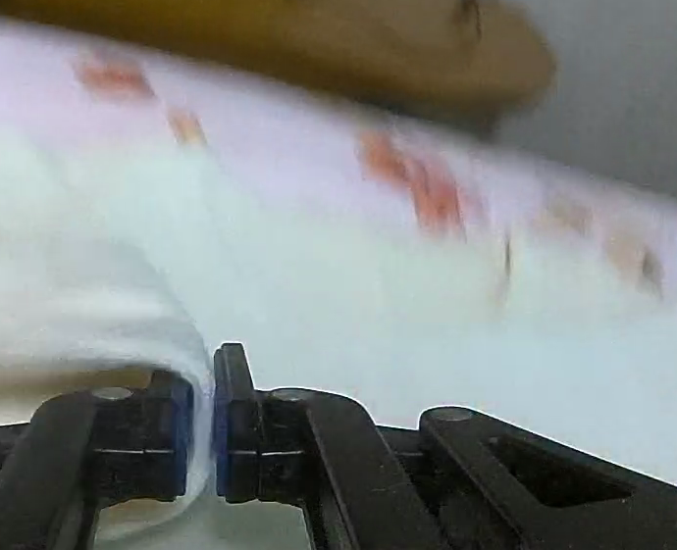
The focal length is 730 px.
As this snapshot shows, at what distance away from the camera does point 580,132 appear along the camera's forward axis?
1.314 metres

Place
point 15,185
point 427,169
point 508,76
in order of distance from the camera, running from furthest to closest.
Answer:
point 508,76 → point 427,169 → point 15,185

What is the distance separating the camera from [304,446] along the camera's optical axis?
106 millimetres

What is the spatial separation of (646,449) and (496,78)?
1.898 ft

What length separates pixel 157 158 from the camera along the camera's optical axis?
10.11 inches

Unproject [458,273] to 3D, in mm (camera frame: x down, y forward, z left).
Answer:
(0, 291, -48)

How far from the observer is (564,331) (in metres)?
0.293

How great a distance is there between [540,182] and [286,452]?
12.67 inches

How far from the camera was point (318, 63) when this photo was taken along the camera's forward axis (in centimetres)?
63.7

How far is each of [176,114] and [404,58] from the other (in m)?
0.452

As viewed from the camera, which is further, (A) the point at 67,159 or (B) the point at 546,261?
(B) the point at 546,261

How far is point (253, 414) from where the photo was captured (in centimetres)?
11.4

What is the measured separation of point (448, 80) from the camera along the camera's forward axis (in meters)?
0.698

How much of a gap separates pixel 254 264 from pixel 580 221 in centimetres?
21.1

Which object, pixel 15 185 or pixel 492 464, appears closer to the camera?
pixel 492 464

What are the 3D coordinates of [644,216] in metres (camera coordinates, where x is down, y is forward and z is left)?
(-0.032, 0.437, -0.194)

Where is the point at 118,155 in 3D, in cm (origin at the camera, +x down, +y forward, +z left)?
(-4.1, 24.8, 7.7)

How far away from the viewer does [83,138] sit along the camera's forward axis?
248 mm

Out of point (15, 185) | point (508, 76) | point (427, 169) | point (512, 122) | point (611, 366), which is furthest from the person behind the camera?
point (512, 122)

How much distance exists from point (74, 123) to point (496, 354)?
17.5 centimetres

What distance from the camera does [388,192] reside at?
312 mm

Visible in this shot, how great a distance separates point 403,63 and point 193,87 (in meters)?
0.408

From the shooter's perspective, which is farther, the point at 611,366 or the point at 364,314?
the point at 611,366
